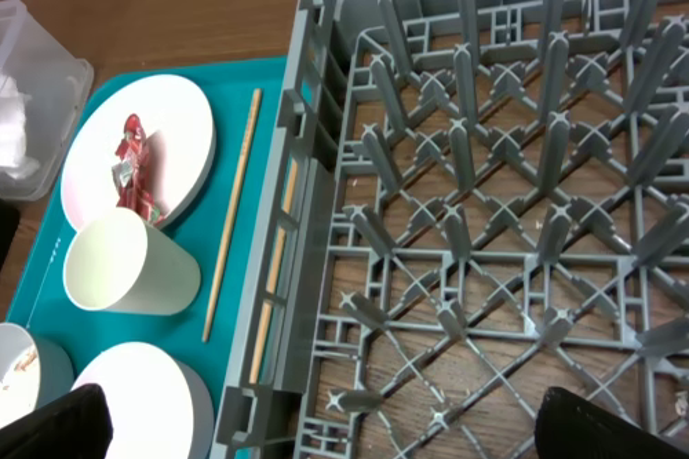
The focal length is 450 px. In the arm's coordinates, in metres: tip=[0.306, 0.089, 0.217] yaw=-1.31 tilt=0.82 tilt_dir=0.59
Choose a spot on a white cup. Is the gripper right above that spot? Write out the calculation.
White cup: at (130, 274)
Spot straight below the gripper: (431, 406)
Gap right in the image ~ -0.198 m
Gap up in the image ~ 0.087 m
Image right, in the arm's axes = (cos(yaw), sin(yaw)) = (cos(-1.31), sin(-1.31)) = (0.258, -0.966)
Image up, in the arm's axes = (-sin(yaw), cos(yaw)) = (0.966, 0.258)
Move = gap right * image right + gap up * image up = -0.198 * (0.258, -0.966) + 0.087 * (0.966, 0.258) = (0.033, 0.214) m
New position = tip + move = (0.306, 0.089) + (0.033, 0.214) = (0.339, 0.303) m
Distance to move = sqrt(0.033**2 + 0.214**2) = 0.217 m
Lined up (within 0.02 m)? 0.217 >= 0.02, so no
